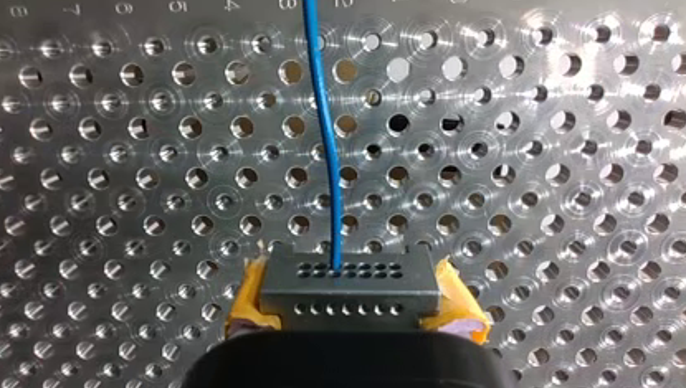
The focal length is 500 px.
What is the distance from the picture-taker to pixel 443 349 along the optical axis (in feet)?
0.260

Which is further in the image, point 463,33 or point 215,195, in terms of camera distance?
point 215,195

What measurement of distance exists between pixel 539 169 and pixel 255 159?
11.0 centimetres

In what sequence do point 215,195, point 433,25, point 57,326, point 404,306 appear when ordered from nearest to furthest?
point 404,306 → point 433,25 → point 215,195 → point 57,326

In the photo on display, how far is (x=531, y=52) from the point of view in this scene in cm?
18.0

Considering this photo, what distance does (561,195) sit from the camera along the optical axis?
0.634ft

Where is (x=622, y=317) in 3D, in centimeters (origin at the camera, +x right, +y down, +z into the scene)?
(11.6, 5.1, 20.6)

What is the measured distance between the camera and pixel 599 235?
0.647ft

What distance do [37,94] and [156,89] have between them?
0.047m

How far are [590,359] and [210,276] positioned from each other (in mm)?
167

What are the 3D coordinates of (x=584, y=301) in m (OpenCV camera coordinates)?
(0.099, 0.044, 0.205)

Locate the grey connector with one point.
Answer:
(346,284)

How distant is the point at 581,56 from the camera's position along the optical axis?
17.9cm

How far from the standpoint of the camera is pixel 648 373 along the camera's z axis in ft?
0.696

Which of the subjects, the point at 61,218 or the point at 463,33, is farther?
the point at 61,218

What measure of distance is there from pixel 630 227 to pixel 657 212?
0.011 meters

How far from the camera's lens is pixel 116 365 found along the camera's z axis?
0.741ft

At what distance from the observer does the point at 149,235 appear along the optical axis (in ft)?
0.681
